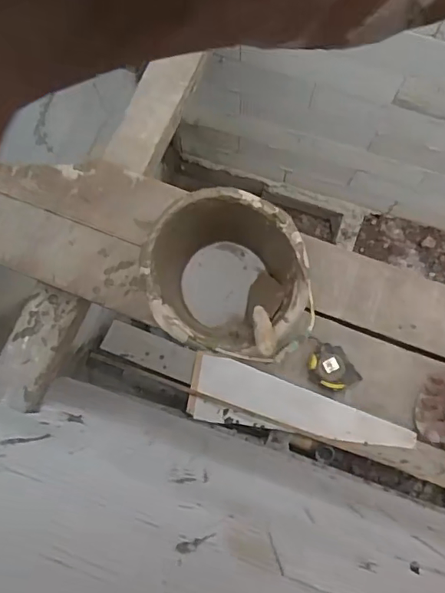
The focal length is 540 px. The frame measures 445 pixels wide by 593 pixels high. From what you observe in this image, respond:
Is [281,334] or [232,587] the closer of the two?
[232,587]

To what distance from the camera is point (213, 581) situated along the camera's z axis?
1.662 ft

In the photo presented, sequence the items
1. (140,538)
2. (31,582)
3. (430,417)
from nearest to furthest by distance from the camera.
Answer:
(31,582), (140,538), (430,417)

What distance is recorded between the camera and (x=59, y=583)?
1.301 feet

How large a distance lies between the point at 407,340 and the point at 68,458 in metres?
0.712

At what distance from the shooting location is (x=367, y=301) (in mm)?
1139

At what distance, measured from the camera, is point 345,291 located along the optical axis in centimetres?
113.7

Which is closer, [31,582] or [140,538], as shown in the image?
[31,582]

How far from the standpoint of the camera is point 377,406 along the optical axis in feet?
3.590

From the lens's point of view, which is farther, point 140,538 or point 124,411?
point 124,411

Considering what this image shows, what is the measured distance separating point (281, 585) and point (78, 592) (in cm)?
26.1

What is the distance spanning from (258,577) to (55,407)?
2.783ft

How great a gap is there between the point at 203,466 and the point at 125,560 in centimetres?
76.3

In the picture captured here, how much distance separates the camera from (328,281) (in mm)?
1134

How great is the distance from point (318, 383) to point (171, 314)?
34.7cm

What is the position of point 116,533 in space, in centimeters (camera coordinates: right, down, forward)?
(-10.8, 24.0, 55.6)

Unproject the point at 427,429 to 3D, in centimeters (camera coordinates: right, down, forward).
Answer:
(40.8, 26.3, 107.2)

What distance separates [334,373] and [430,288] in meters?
0.293

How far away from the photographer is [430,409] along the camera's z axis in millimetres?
1078

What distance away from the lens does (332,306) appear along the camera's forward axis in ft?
3.713

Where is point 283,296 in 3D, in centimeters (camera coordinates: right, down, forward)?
(11.4, 0.0, 100.1)

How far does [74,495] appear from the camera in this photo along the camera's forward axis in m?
0.635

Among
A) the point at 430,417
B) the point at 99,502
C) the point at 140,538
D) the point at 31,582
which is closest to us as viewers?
the point at 31,582
